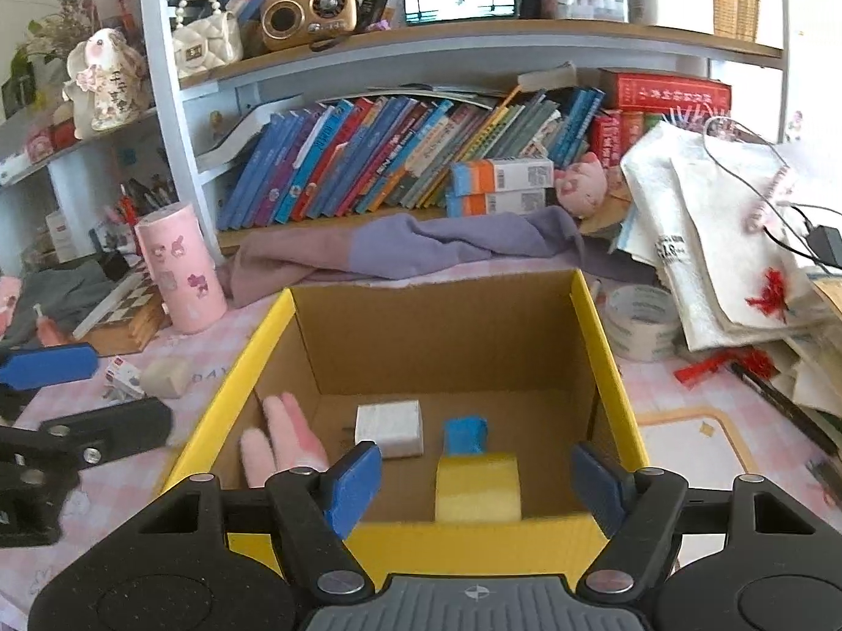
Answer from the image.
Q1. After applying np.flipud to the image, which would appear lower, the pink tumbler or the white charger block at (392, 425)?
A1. the pink tumbler

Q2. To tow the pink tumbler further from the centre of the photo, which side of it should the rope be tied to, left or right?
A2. left

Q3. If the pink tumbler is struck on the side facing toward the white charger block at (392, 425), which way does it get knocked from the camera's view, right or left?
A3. left

